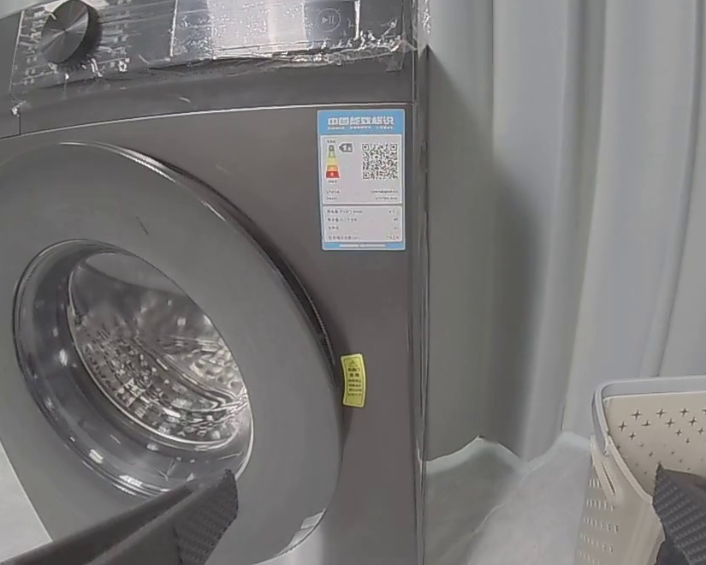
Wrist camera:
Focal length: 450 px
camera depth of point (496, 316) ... 867mm
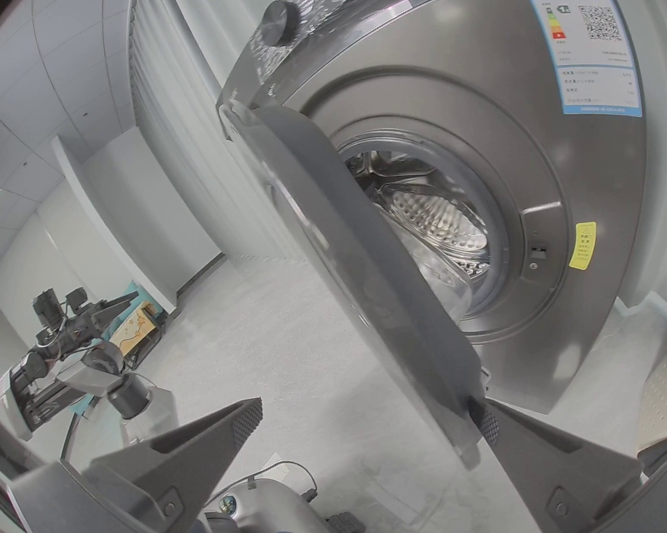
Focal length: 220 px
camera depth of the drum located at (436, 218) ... 559mm
